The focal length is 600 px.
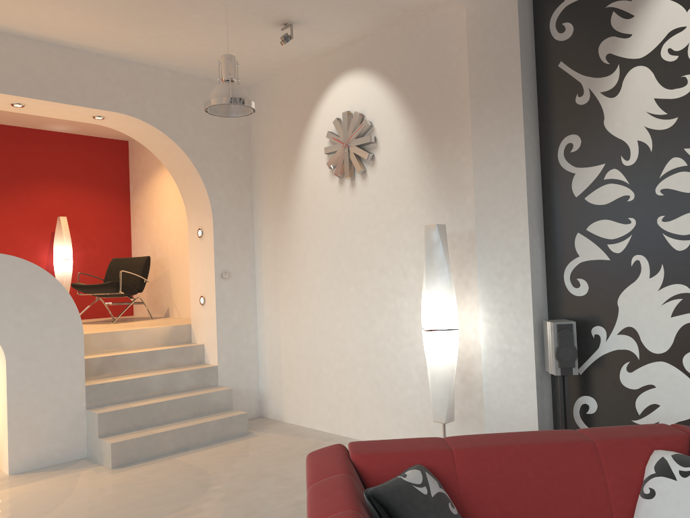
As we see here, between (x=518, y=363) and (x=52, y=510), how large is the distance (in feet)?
10.4

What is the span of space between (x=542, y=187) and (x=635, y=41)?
101 centimetres

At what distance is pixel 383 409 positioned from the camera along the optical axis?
199 inches

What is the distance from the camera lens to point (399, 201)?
490cm

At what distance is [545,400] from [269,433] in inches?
108

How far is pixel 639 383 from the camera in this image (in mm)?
3557

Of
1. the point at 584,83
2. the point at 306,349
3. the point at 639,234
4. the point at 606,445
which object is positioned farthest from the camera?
the point at 306,349

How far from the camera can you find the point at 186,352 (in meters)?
6.03

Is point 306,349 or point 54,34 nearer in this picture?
point 54,34

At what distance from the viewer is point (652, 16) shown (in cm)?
349

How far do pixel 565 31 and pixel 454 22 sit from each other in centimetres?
92

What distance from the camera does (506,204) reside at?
13.0 feet

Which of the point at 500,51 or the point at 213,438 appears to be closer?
the point at 500,51

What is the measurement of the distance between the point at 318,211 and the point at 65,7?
2.60 metres

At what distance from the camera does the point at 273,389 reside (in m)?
6.16

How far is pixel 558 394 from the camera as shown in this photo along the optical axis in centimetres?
372

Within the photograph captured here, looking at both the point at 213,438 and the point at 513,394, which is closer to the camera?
the point at 513,394

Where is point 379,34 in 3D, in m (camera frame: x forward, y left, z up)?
(5.04, -0.29, 1.90)

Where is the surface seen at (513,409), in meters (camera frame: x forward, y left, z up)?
(3.94, -1.11, -0.99)

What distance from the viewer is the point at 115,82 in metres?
5.40

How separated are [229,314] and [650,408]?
13.0 feet

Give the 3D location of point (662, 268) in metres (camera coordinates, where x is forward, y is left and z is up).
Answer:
(3.46, -1.84, -0.05)

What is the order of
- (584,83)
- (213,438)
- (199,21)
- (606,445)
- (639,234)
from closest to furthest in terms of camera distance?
(606,445) < (639,234) < (584,83) < (199,21) < (213,438)
